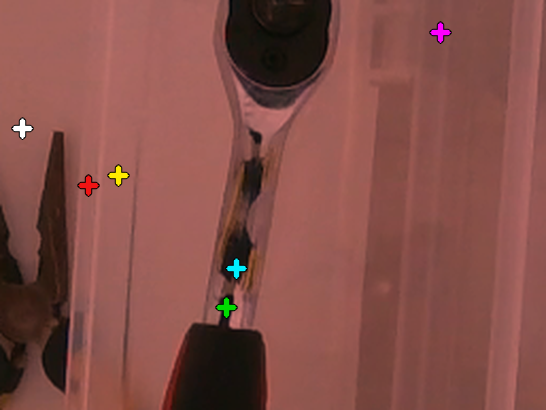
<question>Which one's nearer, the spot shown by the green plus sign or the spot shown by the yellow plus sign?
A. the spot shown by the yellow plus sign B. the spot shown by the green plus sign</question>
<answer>B</answer>
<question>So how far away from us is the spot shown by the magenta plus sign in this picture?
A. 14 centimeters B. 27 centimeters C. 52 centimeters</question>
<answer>B</answer>
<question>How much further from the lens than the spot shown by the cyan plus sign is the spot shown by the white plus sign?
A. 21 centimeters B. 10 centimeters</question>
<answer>B</answer>
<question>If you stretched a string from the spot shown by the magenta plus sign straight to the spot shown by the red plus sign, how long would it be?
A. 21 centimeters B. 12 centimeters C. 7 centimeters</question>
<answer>B</answer>
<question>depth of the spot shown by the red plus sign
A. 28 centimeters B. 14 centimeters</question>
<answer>A</answer>
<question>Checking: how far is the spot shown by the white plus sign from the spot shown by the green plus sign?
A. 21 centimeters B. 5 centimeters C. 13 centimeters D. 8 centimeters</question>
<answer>C</answer>
